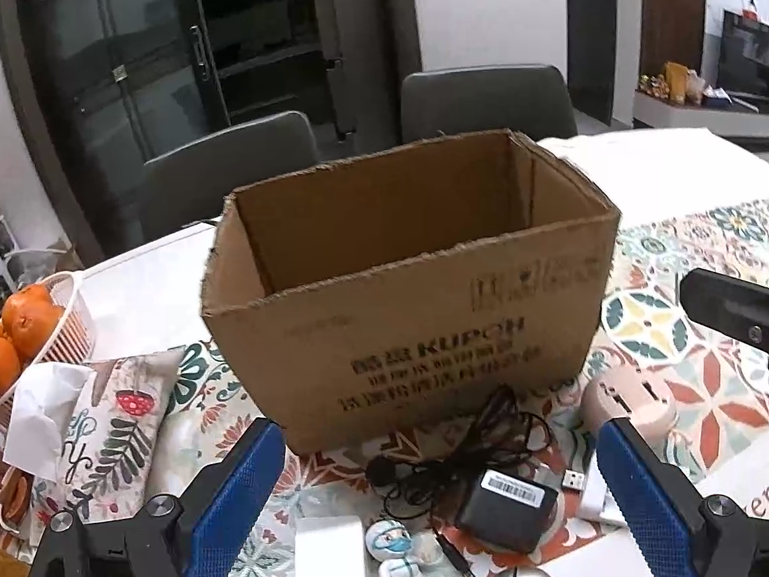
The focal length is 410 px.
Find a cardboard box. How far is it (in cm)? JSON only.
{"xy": [373, 294], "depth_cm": 18.9}
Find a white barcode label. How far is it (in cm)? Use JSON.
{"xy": [494, 482], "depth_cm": 22.1}
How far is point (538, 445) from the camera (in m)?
0.270
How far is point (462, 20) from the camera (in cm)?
114.6
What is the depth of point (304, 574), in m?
0.193
